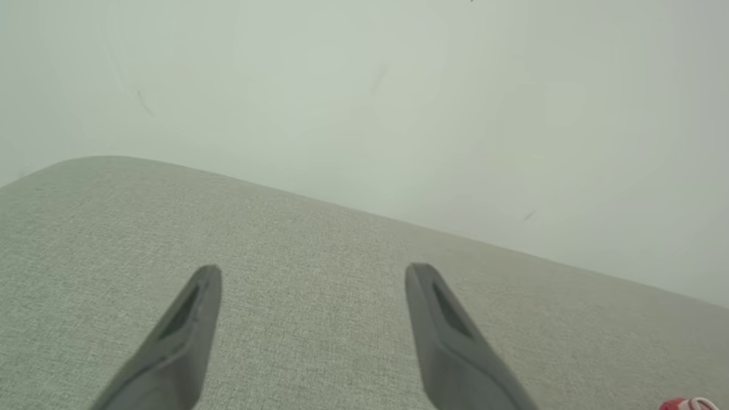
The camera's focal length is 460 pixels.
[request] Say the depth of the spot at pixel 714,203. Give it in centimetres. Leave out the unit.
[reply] 68.0
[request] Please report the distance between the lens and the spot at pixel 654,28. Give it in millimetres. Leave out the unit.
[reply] 603
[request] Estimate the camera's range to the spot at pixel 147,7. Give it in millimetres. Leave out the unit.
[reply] 588
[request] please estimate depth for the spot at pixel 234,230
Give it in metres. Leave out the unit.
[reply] 0.374
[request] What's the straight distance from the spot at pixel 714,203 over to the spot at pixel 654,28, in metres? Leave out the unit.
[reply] 0.266
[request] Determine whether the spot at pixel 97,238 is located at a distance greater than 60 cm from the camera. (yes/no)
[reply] no
